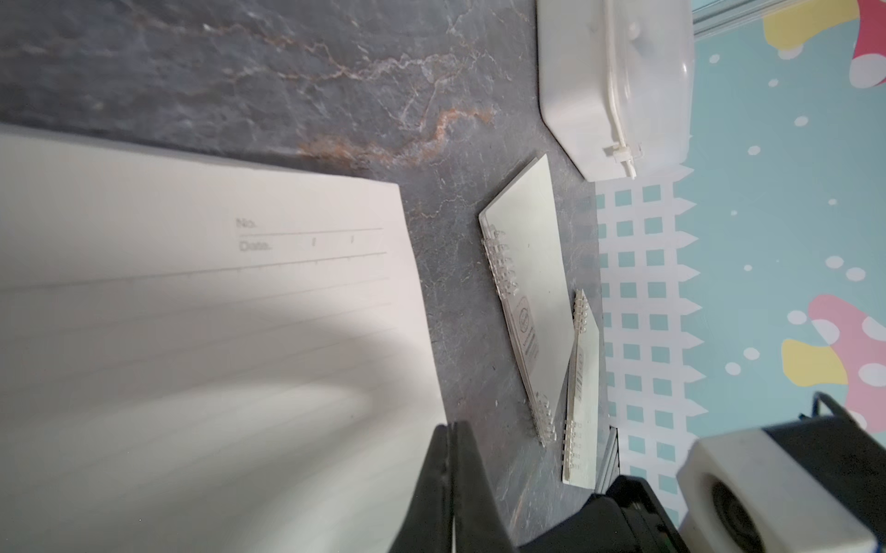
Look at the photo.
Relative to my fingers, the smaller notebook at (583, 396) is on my right.
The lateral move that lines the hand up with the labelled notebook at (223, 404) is 5.9 centimeters left.
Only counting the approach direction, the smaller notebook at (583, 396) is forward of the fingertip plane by 21.4 centimeters.
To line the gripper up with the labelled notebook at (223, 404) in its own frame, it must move 2.1 centimeters up.
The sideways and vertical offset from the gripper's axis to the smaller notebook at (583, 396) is 16.9 centimeters right and 21.9 centimeters down.
